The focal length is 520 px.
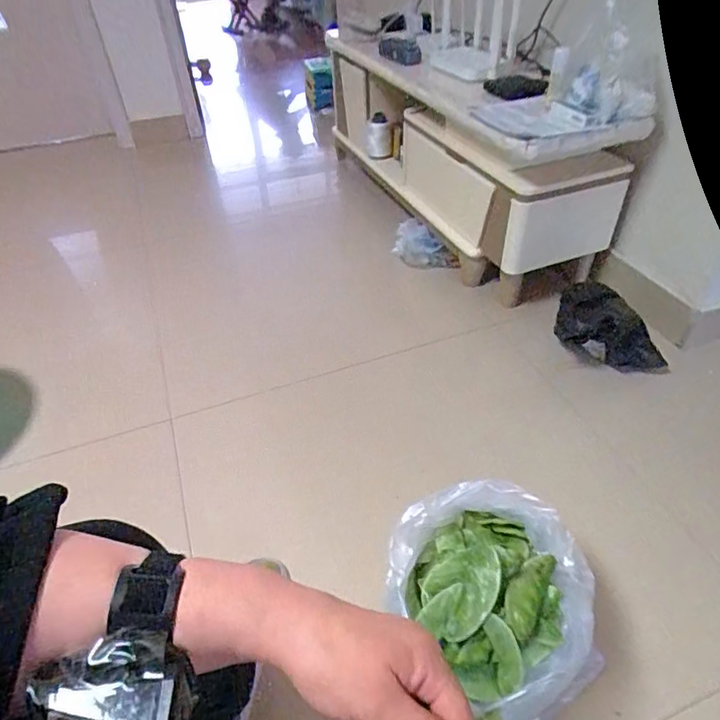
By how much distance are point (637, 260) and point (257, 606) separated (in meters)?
1.25

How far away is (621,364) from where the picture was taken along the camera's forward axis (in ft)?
3.73

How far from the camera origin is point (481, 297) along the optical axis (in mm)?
1390

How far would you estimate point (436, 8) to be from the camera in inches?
53.75

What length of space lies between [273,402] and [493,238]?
2.165ft

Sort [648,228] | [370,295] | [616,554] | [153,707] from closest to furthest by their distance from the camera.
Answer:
[153,707]
[616,554]
[648,228]
[370,295]

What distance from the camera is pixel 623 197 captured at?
3.817 ft

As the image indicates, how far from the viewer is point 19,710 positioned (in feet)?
0.88

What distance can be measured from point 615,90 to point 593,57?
0.08 metres

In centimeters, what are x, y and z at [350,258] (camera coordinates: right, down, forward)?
(-3.4, -34.1, 173.9)

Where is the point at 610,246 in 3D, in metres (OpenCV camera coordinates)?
(0.609, -0.276, 1.263)

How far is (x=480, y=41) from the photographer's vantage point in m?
1.30

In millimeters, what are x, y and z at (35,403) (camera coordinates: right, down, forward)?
(-779, 105, 1244)

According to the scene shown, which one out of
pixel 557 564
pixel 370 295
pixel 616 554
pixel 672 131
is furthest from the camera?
pixel 370 295

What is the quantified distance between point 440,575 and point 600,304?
759 mm

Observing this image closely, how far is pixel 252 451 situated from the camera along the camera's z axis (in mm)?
1265

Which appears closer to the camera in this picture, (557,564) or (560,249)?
(557,564)

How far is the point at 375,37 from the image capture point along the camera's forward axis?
1.57 m

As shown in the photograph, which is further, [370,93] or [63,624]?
[370,93]

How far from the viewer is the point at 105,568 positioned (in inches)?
12.28

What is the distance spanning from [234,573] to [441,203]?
1254 millimetres

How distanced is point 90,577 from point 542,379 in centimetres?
106.6

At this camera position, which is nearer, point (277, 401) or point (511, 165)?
point (511, 165)
